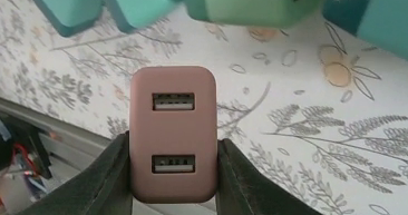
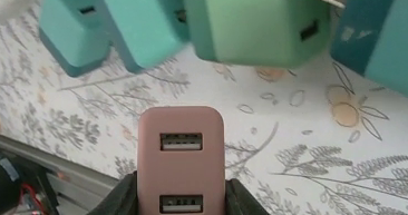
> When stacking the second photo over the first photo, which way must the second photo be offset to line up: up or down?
Up
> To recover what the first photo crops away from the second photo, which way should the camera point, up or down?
Up
